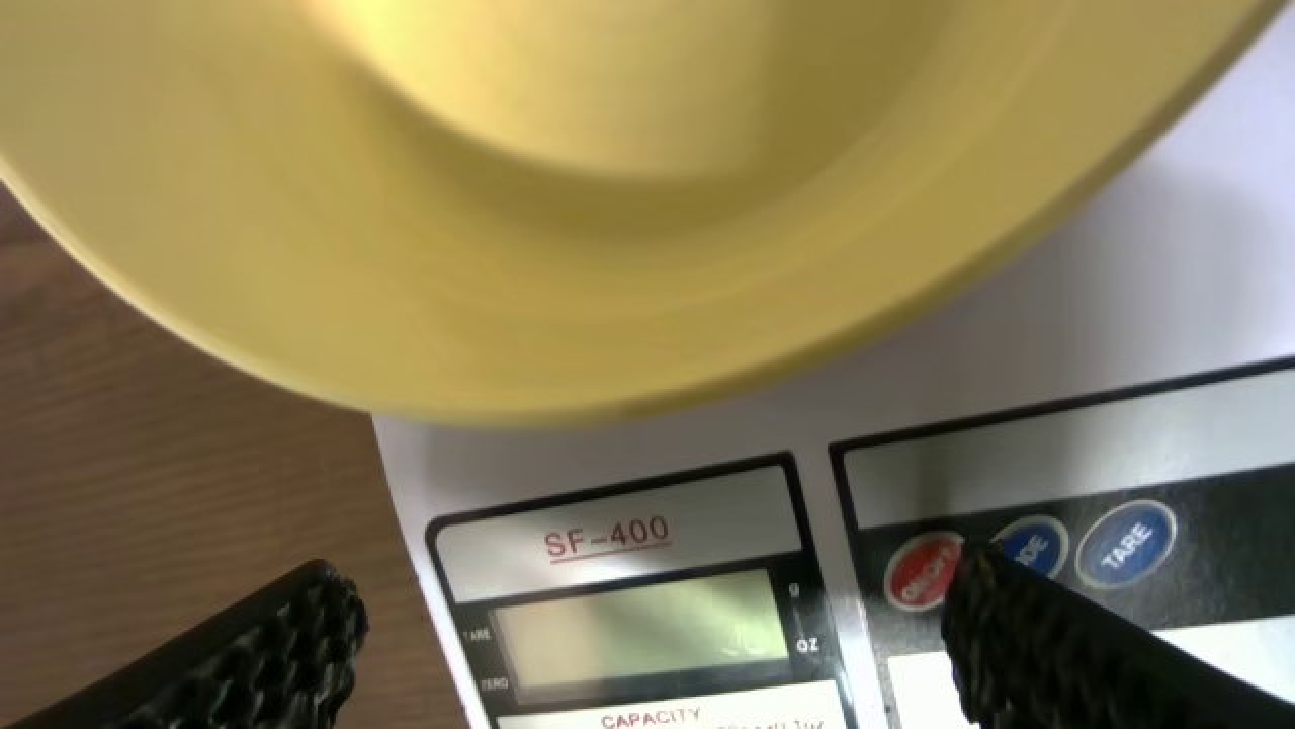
Query: Is the blue button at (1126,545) too wide to go between the gripper's fingers at their full opening of 40 mm? Write 1 for yes and 0 for no.
Result: 0
Query: In the wrist camera image, does the blue button need to be moved right or left to be at the pale yellow round bowl at (500,211)?
Result: Left
Query: If the robot picked up the scale at (684,563), which horizontal direction would it need to carry it to reach the blue button?
Result: Right
Query: Down or up in the picture: which way must the scale at (684,563) go to end up at the pale yellow round bowl at (500,211)?
Result: Up
